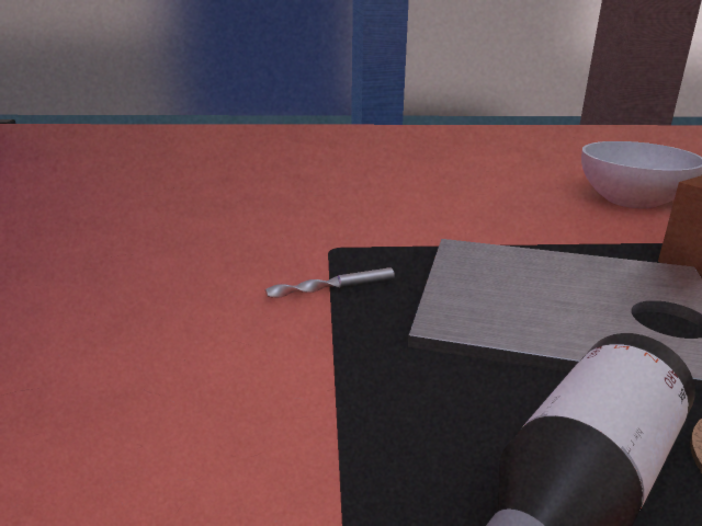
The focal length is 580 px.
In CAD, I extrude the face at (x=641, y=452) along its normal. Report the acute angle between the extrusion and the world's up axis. ~49 deg
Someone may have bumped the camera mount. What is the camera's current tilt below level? ~25 deg
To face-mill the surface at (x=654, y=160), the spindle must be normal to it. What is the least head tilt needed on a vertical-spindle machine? ~71 deg
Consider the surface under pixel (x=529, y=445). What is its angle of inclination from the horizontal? ~44 deg
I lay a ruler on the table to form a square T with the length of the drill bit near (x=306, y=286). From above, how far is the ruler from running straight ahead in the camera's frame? ~20 deg
